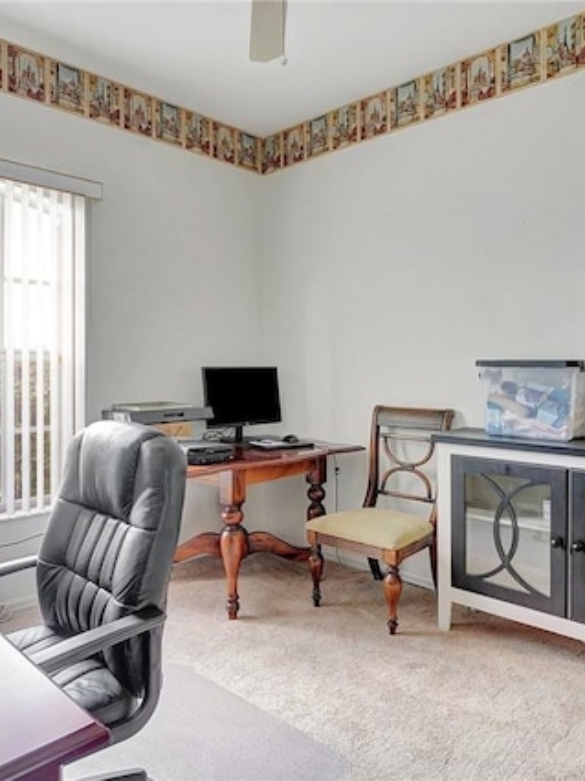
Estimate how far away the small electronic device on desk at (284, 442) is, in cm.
336.7
